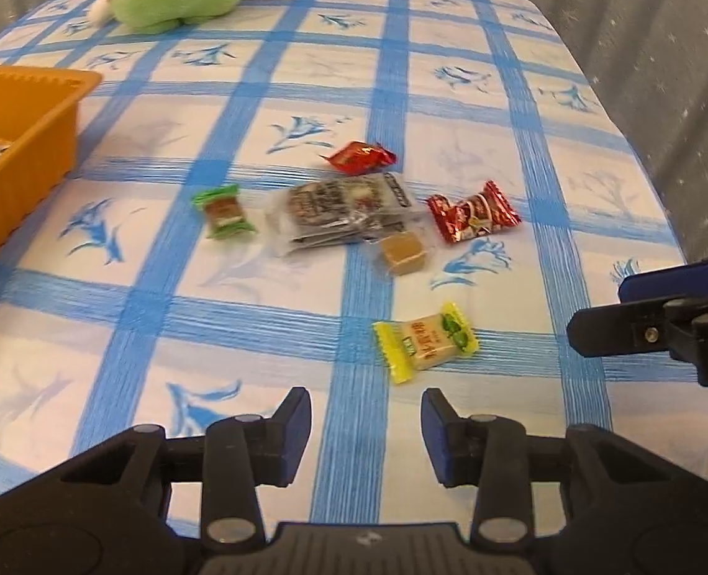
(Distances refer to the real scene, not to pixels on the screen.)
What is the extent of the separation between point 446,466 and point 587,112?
40.3 centimetres

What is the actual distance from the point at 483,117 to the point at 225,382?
29.0 cm

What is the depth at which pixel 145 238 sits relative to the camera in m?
0.261

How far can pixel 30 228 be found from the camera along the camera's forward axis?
26.1 cm

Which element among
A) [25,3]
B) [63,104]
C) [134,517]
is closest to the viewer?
[134,517]

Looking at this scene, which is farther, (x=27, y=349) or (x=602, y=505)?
(x=27, y=349)

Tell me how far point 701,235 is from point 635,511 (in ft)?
4.260

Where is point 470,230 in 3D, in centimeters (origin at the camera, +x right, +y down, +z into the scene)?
(6.9, -3.4, 27.0)

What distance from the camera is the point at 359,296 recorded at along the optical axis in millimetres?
246

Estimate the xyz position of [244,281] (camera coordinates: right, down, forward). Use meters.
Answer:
(-0.060, -0.003, 0.247)

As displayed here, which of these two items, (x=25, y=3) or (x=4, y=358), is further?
(x=25, y=3)

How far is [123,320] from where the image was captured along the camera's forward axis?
0.227 metres

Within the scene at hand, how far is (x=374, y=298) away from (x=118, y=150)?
0.753 ft

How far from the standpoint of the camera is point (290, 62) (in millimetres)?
391

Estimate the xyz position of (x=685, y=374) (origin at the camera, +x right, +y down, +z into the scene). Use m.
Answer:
(0.197, 0.052, 0.221)

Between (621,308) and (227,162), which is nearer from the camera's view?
(621,308)

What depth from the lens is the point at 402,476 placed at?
189 millimetres

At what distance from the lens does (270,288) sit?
0.245 metres

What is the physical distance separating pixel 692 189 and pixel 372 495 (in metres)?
1.178

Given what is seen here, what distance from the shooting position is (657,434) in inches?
7.87

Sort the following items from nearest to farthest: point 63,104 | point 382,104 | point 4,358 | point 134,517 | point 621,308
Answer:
point 134,517 → point 621,308 → point 4,358 → point 63,104 → point 382,104

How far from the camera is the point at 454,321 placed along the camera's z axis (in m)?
0.225

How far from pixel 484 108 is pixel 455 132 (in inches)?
2.02
